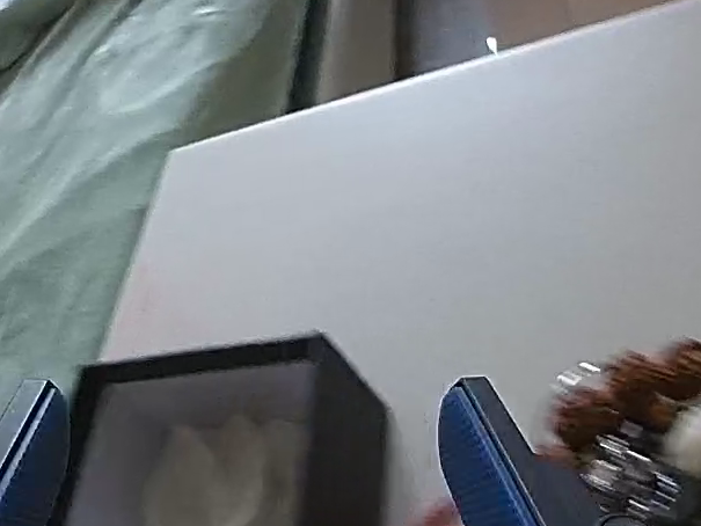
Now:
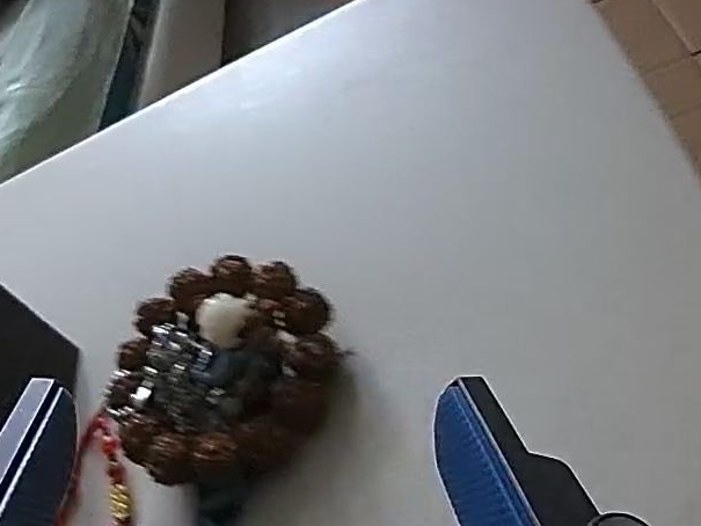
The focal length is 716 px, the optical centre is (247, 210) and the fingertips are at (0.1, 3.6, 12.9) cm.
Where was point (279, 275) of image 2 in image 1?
out of view
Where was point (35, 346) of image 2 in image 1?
[352, 415]
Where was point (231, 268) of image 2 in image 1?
[695, 363]
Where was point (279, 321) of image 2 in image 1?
out of view
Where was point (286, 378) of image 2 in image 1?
out of view
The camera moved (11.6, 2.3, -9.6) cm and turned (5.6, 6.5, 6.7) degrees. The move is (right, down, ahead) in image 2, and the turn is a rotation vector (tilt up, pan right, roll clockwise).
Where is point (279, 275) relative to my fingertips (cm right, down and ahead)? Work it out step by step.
In image 1: out of view, so can't triangulate
Depth by eye ≈ 26.4 cm
Right of the camera = (x − centre x) × depth / focal length = (279 − 247) × 26.4 / 716 = 1.2 cm
Down from the camera = (y − centre y) × depth / focal length = (275 − 210) × 26.4 / 716 = 2.4 cm
From the fingertips = (right, down, depth) − fingertips = (1.2, 2.4, 26.4) − (0.1, 3.6, 12.9) = (1.1, -1.2, 13.5) cm
Between the fingers? no
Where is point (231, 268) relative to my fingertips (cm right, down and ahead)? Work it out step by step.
In image 1: (695, 363)
Lens distortion: too large to triangulate
Depth by eye ≈ 27.1 cm
Right of the camera = (x − centre x) × depth / focal length = (231 − 247) × 27.1 / 716 = -0.6 cm
Down from the camera = (y − centre y) × depth / focal length = (268 − 210) × 27.1 / 716 = 2.2 cm
From the fingertips = (right, down, depth) − fingertips = (-0.6, 2.2, 27.1) − (0.1, 3.6, 12.9) = (-0.7, -1.4, 14.2) cm
Between the fingers? no
